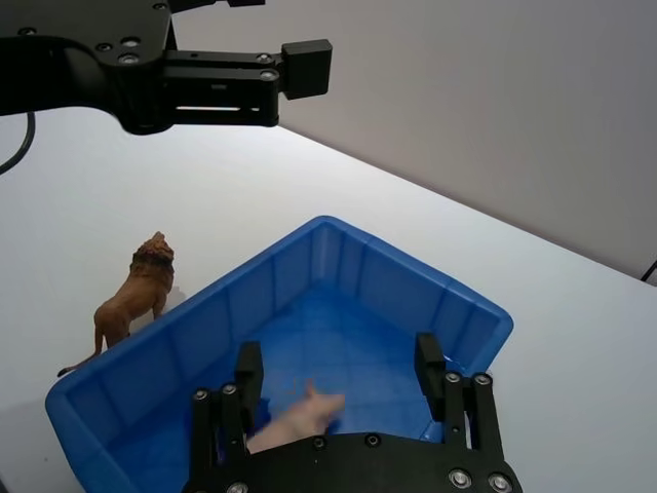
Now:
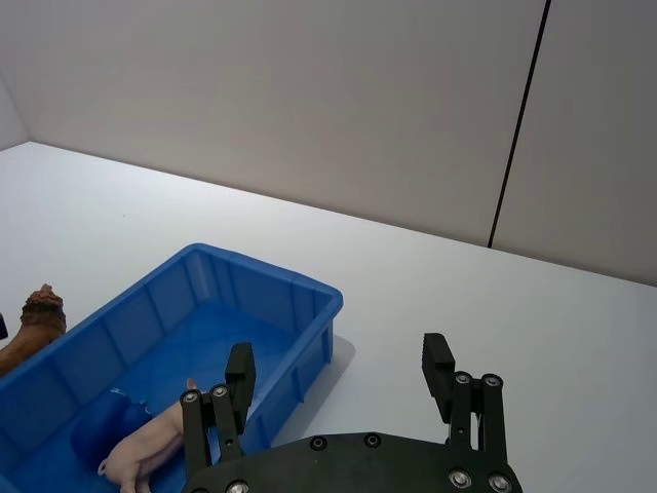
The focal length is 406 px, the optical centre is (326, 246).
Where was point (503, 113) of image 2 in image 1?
out of view
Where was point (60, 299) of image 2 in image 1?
[171, 252]
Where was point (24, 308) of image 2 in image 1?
[135, 256]
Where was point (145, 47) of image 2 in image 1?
out of view
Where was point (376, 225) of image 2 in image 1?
[507, 228]
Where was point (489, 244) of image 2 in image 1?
[644, 277]
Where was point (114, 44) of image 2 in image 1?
out of view
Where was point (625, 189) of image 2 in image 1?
out of view
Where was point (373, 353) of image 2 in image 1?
[515, 388]
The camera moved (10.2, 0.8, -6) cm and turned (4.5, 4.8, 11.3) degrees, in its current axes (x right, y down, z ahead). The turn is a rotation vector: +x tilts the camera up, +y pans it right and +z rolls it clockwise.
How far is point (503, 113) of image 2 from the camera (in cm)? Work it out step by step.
In image 1: out of view, so can't triangulate
Depth by eye ≈ 43.1 cm
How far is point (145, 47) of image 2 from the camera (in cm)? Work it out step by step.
In image 1: out of view, so can't triangulate
Depth by eye ≈ 60.4 cm
